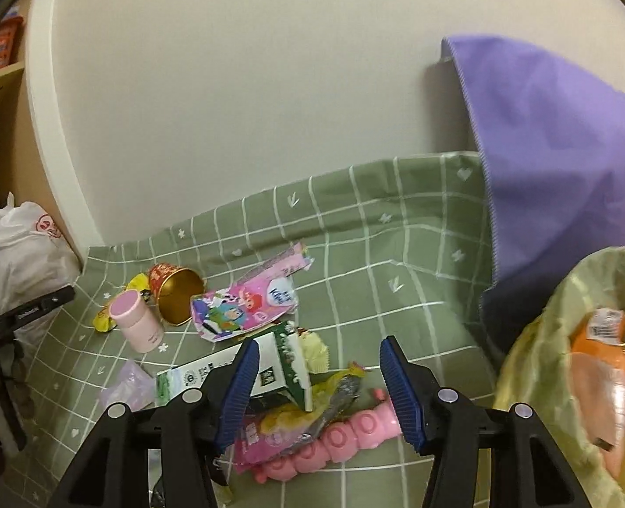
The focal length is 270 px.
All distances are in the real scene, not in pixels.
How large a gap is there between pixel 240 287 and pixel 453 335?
22.1 cm

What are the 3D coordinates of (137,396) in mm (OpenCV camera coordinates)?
(-194, 150, 221)

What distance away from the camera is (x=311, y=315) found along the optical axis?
284mm

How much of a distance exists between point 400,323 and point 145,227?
1.322 feet

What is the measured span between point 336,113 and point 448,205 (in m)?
0.159

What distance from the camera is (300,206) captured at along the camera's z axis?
0.976 ft

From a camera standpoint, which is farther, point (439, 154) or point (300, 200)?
point (300, 200)

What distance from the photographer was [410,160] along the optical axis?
0.243m

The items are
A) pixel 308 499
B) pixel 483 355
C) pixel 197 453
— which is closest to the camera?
pixel 197 453

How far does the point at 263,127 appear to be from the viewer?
295mm

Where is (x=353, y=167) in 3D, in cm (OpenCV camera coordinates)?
(4.1, -9.0, 26.7)

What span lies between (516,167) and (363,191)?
16.0 cm

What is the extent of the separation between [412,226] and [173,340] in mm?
309

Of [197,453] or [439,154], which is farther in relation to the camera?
[439,154]

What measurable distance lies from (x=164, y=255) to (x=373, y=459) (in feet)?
1.290

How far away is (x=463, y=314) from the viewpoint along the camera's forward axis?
0.269 meters

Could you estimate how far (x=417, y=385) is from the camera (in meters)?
0.077

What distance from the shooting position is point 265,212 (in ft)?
1.029

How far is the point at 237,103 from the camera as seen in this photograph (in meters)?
0.279

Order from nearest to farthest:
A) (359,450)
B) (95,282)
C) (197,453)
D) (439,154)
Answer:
1. (197,453)
2. (359,450)
3. (439,154)
4. (95,282)

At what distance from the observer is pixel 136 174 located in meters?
0.338

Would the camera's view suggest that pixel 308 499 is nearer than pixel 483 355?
Yes

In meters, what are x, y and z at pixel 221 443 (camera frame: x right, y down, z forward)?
(-0.027, 0.053, 0.060)
